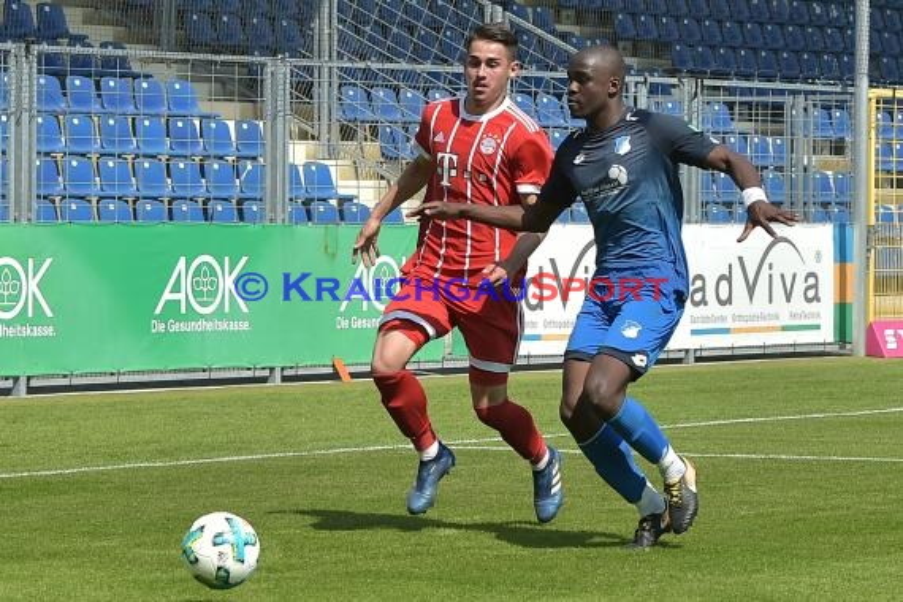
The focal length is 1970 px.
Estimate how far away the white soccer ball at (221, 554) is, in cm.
718.0
